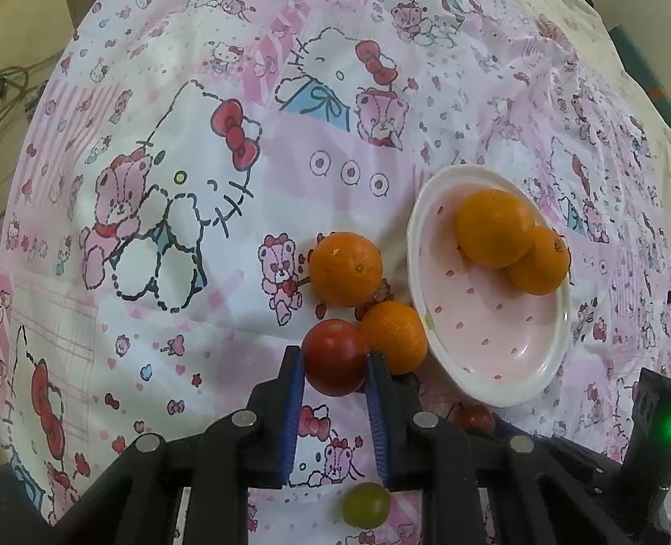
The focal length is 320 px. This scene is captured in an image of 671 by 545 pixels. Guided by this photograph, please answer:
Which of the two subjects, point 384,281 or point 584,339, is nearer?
point 384,281

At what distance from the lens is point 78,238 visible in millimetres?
137

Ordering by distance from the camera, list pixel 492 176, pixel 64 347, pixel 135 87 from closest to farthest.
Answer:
pixel 64 347
pixel 135 87
pixel 492 176

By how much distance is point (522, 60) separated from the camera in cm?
32.8

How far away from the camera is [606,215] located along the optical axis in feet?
1.061

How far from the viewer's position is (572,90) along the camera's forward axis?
34.6cm

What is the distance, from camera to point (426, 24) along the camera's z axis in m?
0.289

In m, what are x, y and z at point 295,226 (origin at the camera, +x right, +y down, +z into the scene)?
(-0.024, -0.028, 0.192)

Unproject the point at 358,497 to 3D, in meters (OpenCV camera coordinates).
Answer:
(0.014, 0.136, 0.159)

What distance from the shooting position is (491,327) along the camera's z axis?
9.49 inches

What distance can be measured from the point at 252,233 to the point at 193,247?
37 millimetres

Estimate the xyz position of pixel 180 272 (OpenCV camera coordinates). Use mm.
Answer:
(-80, 0, 152)

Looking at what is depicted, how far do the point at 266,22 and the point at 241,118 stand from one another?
117 mm

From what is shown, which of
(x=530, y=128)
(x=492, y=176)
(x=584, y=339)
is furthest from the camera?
(x=530, y=128)

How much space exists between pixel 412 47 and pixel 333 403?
338 millimetres

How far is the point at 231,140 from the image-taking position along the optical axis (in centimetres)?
17.4

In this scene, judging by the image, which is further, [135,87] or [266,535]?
[135,87]

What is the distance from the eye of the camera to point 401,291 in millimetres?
214

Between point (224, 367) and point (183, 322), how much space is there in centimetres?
3.2

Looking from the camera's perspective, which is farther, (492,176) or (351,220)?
(492,176)

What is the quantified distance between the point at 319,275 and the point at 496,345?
16.6cm

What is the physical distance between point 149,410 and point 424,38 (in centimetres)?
41.8

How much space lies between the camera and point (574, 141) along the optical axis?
343 mm
